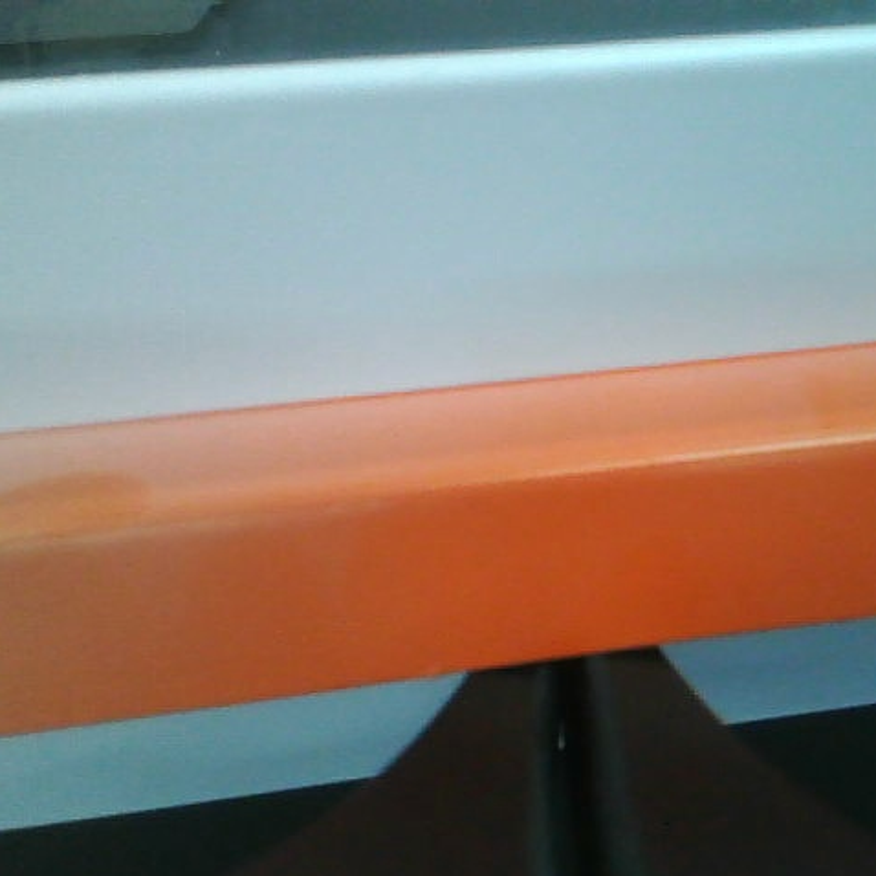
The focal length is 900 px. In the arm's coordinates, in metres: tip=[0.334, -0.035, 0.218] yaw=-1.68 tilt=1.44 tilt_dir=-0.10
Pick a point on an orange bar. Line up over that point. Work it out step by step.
Orange bar: at (581, 550)
Spot straight below the gripper: (562, 624)
Error right in the picture ≈ 0.002 m
Error up in the picture ≈ -0.022 m (measured in the arm's xy plane; from this camera angle, the point appears above the landing spot)
Picture right, in the arm's axes = (cos(yaw), sin(yaw)) = (cos(-1.68), sin(-1.68)) = (-0.109, -0.994)
Picture up, in the arm's axes = (-sin(yaw), cos(yaw)) = (0.994, -0.109)
Move = error right × picture right + error up × picture up = 0.002 × (-0.109, -0.994) + (-0.022) × (0.994, -0.109) = (-0.022, 0.000) m
Goal = tip + move = (0.334, -0.035) + (-0.022, 0.000) = (0.312, -0.035) m
Distance to move = √((-0.022)² + 0.000²) = 0.022 m
Already lined up (within 0.02 m)? 0.022 ≥ 0.02, so no
